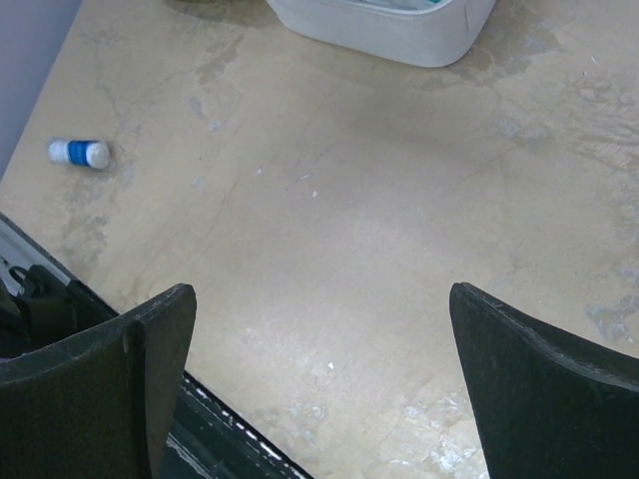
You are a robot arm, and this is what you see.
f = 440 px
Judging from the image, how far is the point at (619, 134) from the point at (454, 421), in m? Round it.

0.26

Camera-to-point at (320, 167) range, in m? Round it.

0.43

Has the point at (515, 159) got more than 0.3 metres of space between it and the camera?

yes

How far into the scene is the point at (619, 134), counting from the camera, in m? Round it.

0.33

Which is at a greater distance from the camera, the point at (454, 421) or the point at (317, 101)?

point at (317, 101)

